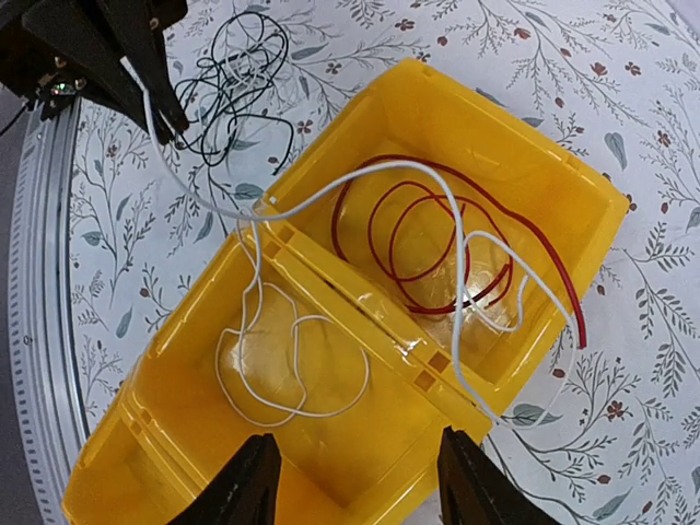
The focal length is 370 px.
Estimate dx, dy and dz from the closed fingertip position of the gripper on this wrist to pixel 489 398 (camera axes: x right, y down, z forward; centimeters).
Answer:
(5.4, 0.3, 4.2)

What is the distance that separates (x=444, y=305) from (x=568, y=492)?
6.02 inches

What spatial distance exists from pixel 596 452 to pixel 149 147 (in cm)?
43.7

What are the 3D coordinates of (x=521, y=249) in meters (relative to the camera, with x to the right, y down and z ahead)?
(0.107, -0.006, 0.218)

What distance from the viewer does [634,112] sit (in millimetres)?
227

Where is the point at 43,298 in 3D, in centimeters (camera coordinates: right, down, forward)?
(-32.2, 4.0, 29.6)

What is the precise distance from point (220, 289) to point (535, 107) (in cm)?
25.8

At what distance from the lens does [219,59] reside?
12.51 inches

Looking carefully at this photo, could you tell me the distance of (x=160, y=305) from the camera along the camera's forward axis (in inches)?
10.38

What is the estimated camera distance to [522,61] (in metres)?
0.256

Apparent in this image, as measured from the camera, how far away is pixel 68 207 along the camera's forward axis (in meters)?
0.316

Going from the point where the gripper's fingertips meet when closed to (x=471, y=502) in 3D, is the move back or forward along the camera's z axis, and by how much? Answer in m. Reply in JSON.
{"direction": "back", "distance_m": 0.025}

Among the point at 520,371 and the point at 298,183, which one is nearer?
the point at 520,371

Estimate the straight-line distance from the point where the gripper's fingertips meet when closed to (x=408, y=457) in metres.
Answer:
0.108

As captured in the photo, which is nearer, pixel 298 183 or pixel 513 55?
pixel 298 183

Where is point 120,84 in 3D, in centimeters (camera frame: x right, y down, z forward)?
(-8.1, -6.2, 10.4)

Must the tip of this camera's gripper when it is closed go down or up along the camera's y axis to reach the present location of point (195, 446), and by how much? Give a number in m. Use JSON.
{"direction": "down", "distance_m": 0.044}

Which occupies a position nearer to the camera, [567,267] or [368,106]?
[567,267]

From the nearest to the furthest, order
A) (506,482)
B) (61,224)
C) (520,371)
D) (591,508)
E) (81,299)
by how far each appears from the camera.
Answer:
(506,482), (520,371), (591,508), (81,299), (61,224)

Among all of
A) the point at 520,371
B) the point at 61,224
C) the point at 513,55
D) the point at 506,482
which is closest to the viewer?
the point at 506,482

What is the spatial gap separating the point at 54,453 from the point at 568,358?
0.453m

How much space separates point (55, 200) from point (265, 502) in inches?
16.33

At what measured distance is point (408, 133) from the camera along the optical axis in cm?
24.1

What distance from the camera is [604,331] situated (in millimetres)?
200

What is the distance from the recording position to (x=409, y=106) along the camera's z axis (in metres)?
0.211

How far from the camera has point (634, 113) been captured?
22.7 cm

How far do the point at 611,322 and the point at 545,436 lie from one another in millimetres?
85
